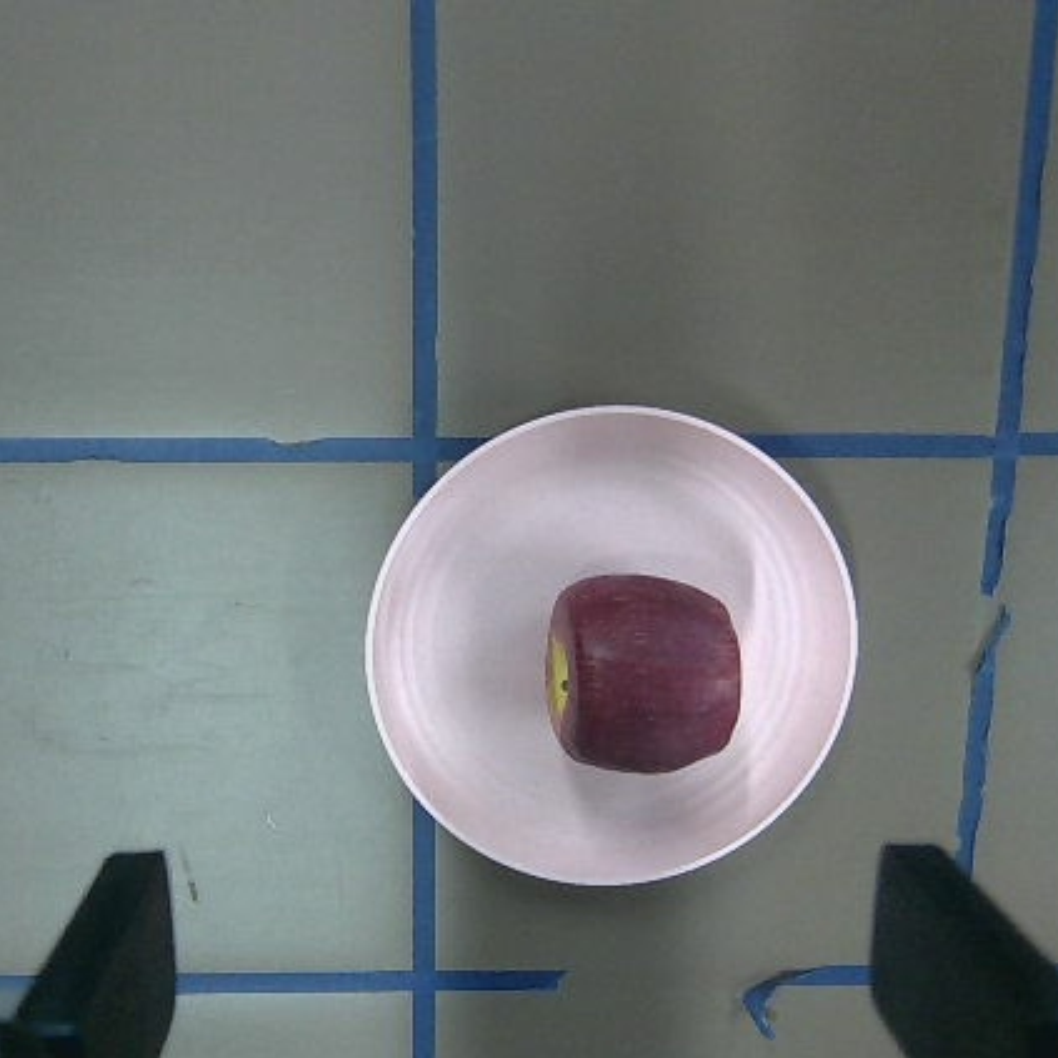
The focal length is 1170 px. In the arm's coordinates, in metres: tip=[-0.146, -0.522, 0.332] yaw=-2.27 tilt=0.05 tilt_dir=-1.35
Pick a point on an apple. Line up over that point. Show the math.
Apple: at (641, 664)
Spot straight below the gripper: (458, 559)
Offset right in the picture: about 0.062 m
Offset up in the picture: about -0.029 m
Picture right, in the arm's axes = (cos(yaw), sin(yaw)) = (cos(-2.27), sin(-2.27)) = (-0.644, -0.765)
Picture up, in the arm's axes = (-sin(yaw), cos(yaw)) = (0.765, -0.644)
Move = offset right * picture right + offset up * picture up = 0.062 * (-0.644, -0.765) + (-0.029) * (0.765, -0.644) = (-0.062, -0.029) m
Target = tip + move = (-0.146, -0.522) + (-0.062, -0.029) = (-0.208, -0.551) m
Distance to move = sqrt((-0.062)^2 + (-0.029)^2) = 0.068 m
Lined up before the move (within 0.02 m)? 0.068 >= 0.02, so no
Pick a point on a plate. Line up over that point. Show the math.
Plate: at (611, 488)
Spot straight below the gripper: (458, 559)
Offset right in the picture: about 0.063 m
Offset up in the picture: about 0.028 m
Picture right, in the arm's axes = (cos(yaw), sin(yaw)) = (cos(-2.27), sin(-2.27)) = (-0.644, -0.765)
Picture up, in the arm's axes = (-sin(yaw), cos(yaw)) = (0.765, -0.644)
Move = offset right * picture right + offset up * picture up = 0.063 * (-0.644, -0.765) + 0.028 * (0.765, -0.644) = (-0.019, -0.066) m
Target = tip + move = (-0.146, -0.522) + (-0.019, -0.066) = (-0.165, -0.588) m
Distance to move = sqrt((-0.019)^2 + (-0.066)^2) = 0.069 m
Lined up before the move (within 0.02 m)? 0.069 >= 0.02, so no
